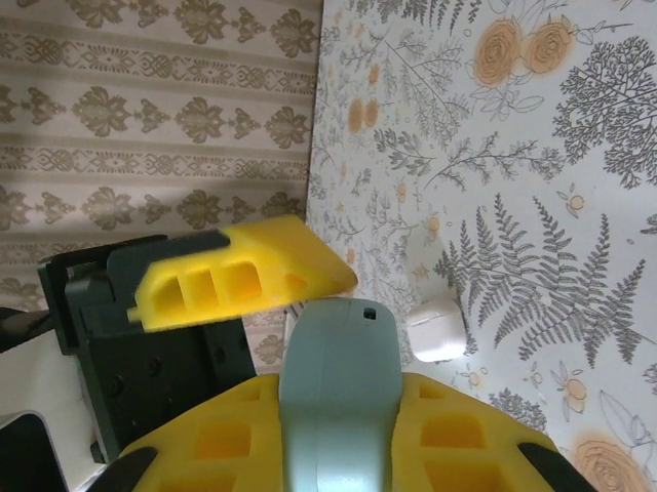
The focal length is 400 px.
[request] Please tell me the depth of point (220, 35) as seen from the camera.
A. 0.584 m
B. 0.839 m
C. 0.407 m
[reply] A
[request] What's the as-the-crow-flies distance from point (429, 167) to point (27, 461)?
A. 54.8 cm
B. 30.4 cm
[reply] B
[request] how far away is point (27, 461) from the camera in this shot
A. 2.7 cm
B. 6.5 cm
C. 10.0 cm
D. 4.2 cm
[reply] C
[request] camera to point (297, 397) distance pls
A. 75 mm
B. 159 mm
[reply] A
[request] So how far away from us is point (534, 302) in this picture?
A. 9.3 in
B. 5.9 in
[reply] A
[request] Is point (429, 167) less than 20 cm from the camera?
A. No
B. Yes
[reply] A
